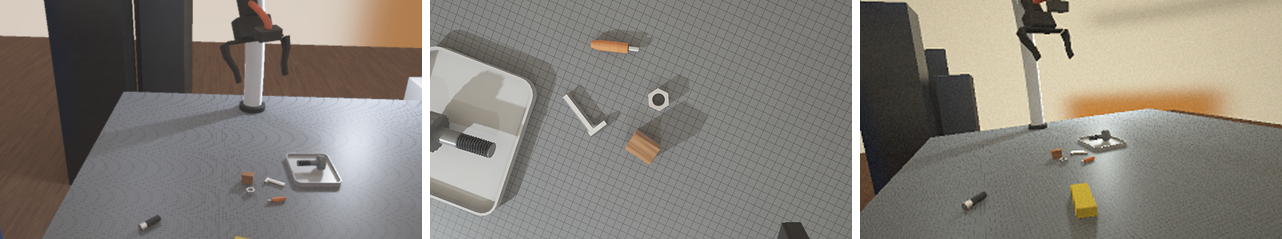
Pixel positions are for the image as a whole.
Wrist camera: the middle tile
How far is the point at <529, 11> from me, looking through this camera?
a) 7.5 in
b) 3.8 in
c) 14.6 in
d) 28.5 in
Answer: c) 14.6 in
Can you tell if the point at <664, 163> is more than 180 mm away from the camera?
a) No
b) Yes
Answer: b) Yes
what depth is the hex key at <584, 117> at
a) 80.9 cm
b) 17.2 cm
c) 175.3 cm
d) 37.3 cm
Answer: d) 37.3 cm
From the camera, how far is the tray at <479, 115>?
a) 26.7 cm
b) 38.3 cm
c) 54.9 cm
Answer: b) 38.3 cm
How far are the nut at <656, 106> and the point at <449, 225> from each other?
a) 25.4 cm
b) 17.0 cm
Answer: a) 25.4 cm
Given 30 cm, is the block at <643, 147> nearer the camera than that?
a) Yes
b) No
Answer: b) No
